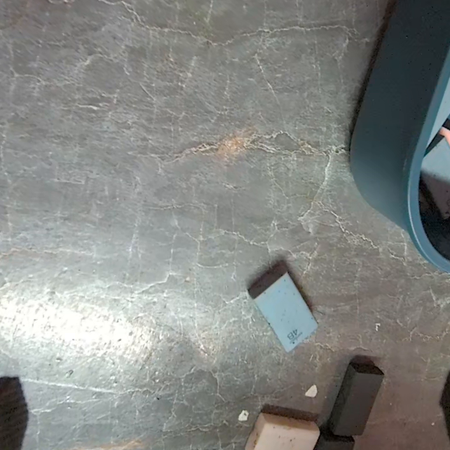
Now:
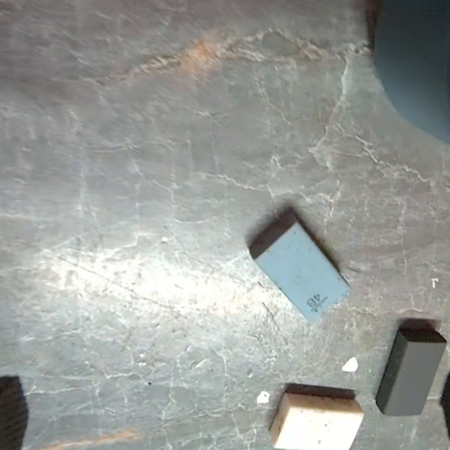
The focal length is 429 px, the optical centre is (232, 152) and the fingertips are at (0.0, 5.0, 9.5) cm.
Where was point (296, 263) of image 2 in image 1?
[283, 304]
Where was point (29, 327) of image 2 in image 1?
[73, 344]
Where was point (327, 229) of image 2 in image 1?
[305, 279]
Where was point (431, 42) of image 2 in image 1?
[394, 150]
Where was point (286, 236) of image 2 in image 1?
[278, 282]
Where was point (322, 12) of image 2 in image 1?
[317, 123]
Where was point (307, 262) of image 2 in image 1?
[291, 304]
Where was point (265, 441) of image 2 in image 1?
out of view
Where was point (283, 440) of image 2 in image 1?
out of view
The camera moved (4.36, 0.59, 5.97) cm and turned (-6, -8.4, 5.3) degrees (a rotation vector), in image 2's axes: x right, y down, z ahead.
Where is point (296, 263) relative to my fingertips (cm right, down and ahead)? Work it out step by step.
In image 1: (283, 304)
Lens distortion: small
With the camera's turn undone = (283, 304) rotated by (6, 8.4, -5.3) degrees = (358, 251)
Disparity in x = 358 - 296 = 62 px
Pixels from centre = 358 - 232 = 126 px
Depth = (focal length · move right - pixels from centre · move ahead) / disparity = (429 · 4.36 - 126 · 5.97) / 62 = (1870.44 - 752.22) / 62 = 1118.22 / 62 = 18.0 cm
Right of the camera ≈ 2.7 cm
Down from the camera ≈ 4.4 cm
From the fingertips = (right, down, depth) - fingertips = (2.7, 4.4, 18.0) - (0.0, 5.0, 9.5) = (2.7, -0.6, 8.5) cm
If I closed now, would that point be between the fingertips? no
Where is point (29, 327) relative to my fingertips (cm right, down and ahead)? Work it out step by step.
In image 1: (73, 344)
Lens distortion: small
With the camera's turn undone = (73, 344) rotated by (6, 8.4, -5.3) degrees = (161, 296)
Disparity in x = 161 - 29 = 132 px
Pixels from centre = 161 - 232 = -71 px
Depth = (focal length · move right - pixels from centre · move ahead) / disparity = (429 · 4.36 - (-71) · 5.97) / 132 = (1870.44 - (-423.87)) / 132 = 2294.31 / 132 = 17.4 cm
Right of the camera ≈ -8.2 cm
Down from the camera ≈ 6.6 cm
From the fingertips = (right, down, depth) - fingertips = (-8.2, 6.6, 17.4) - (0.0, 5.0, 9.5) = (-8.2, 1.6, 7.9) cm
If I closed now, would that point be between the fingertips? no
